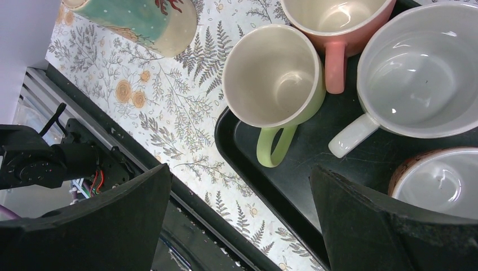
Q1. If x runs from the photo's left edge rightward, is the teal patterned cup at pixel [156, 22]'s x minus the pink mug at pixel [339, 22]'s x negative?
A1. yes

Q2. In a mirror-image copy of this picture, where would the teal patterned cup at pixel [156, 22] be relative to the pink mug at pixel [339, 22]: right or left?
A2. right

